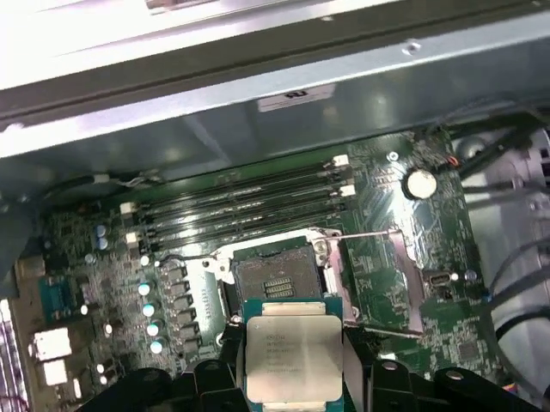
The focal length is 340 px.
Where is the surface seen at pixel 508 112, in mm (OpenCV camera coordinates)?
(177, -75, 255)

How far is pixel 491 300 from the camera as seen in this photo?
21.4cm

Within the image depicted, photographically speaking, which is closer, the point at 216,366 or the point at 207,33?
the point at 216,366

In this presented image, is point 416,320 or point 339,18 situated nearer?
point 339,18

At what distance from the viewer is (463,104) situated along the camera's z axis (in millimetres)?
209

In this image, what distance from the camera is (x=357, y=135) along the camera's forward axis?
9.30 inches

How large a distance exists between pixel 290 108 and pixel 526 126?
0.204 meters

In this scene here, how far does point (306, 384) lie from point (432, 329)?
0.139m

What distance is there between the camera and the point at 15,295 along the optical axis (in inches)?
8.44

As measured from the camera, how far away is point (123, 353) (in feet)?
0.803

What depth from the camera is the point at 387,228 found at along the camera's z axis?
0.243 meters

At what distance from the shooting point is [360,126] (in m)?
0.211

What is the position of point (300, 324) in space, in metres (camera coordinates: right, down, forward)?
(0.011, 0.049, 0.146)

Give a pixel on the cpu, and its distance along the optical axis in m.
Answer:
(292,359), 0.145 m

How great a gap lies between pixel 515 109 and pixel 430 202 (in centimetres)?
10.0

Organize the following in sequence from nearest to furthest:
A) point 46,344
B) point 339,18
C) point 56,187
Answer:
point 339,18, point 56,187, point 46,344

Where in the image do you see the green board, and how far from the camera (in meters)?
(392,257), 0.242 meters

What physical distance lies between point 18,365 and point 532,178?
0.377m

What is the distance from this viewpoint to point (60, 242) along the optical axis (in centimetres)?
24.8
